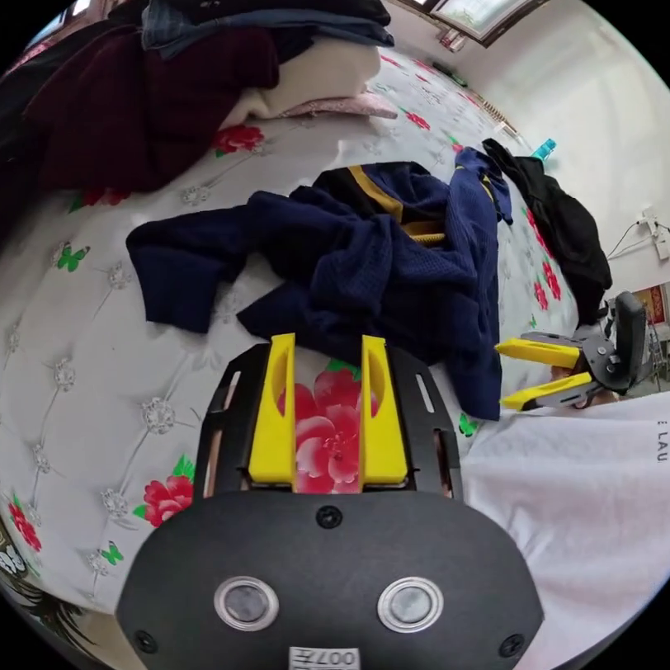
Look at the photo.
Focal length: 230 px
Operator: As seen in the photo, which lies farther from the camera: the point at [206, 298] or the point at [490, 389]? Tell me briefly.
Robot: The point at [490, 389] is deeper.
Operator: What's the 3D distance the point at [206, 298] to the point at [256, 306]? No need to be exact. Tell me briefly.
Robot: About 2 inches.
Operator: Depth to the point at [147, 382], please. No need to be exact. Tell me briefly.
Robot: Roughly 8 inches.
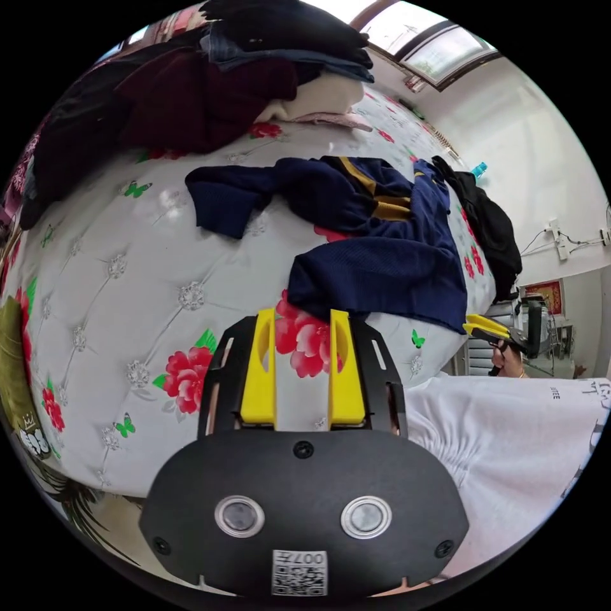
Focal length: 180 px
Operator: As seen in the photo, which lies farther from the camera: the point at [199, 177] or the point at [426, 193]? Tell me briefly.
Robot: The point at [426, 193] is deeper.
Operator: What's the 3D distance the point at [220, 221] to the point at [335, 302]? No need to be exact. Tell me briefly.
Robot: About 9 inches.
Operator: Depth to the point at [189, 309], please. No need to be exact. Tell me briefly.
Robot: Roughly 9 inches.
